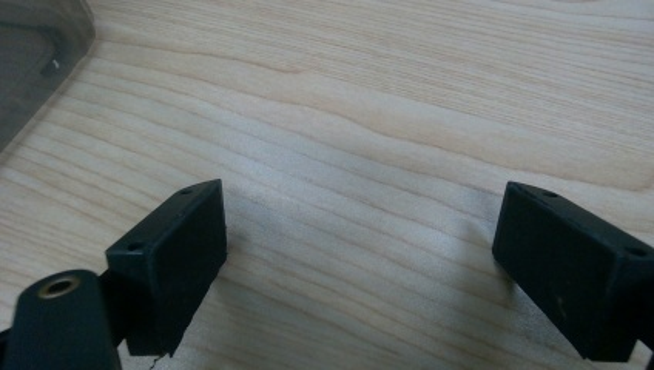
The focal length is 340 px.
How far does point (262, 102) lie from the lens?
128 millimetres

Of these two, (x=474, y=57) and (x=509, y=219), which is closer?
(x=509, y=219)

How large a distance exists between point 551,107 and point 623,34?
0.193 feet

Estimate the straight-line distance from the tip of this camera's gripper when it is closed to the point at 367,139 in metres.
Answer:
0.025

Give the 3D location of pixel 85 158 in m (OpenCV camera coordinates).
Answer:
(-0.085, -0.009, 0.117)

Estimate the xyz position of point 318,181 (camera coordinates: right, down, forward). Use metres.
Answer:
(-0.003, -0.001, 0.112)

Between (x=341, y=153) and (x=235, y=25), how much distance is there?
8.2 cm

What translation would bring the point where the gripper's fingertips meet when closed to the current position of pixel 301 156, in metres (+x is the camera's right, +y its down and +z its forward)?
(-0.017, -0.016, 0.004)

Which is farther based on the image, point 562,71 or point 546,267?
point 562,71

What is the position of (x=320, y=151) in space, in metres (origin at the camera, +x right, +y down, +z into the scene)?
(-0.002, -0.011, 0.117)

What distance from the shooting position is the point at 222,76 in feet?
0.441

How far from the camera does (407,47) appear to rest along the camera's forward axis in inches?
5.57

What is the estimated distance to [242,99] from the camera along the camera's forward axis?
129 mm

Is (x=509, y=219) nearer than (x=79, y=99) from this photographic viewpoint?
Yes

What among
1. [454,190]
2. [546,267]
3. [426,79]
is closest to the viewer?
[546,267]

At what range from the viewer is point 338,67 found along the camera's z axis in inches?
5.37

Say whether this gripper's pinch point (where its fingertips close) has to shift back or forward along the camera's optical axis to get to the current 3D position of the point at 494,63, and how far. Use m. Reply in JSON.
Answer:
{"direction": "forward", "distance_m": 0.024}

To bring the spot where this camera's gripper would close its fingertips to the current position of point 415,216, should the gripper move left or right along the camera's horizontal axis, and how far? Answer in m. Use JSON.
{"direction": "right", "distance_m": 0.019}

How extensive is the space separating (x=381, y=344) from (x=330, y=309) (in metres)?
0.016

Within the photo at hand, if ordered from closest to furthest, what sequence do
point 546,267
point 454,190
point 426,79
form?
point 546,267 → point 454,190 → point 426,79

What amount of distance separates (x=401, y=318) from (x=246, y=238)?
0.051 metres

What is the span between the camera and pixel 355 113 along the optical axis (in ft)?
0.411

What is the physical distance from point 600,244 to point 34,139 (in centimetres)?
16.9

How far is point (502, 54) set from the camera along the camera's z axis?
13.9 cm

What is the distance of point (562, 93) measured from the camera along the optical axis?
0.424ft

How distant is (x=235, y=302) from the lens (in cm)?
9.4
